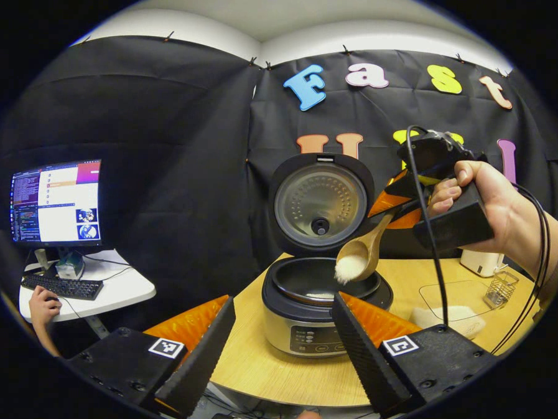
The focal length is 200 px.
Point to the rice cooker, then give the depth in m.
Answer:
(318, 301), 0.230 m

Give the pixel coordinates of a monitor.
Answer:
[56, 202]

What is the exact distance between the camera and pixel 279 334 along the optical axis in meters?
0.234

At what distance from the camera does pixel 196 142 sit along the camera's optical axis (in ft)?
2.638

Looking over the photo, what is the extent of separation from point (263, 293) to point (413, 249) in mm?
739

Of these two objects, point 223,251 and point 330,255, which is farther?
point 223,251

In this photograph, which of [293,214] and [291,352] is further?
[293,214]

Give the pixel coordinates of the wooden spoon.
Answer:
(362, 254)

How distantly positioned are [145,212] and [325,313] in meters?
0.799

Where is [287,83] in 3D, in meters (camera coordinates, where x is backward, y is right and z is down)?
(-0.926, 0.042, -0.836)

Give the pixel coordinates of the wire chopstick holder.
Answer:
(500, 289)

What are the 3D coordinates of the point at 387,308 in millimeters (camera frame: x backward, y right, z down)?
(-201, 143, 148)

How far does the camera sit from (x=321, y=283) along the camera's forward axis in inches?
15.15

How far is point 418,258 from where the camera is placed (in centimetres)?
69.1

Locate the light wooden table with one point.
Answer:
(287, 369)

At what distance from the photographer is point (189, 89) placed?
0.688 meters

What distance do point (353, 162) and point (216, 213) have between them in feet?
2.363

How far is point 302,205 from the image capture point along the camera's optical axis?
0.404 m

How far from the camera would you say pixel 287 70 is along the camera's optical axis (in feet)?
3.015

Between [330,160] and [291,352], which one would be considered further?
[330,160]

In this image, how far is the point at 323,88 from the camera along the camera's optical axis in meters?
0.825

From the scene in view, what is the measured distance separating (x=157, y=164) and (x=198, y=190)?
238mm

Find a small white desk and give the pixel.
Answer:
(122, 288)
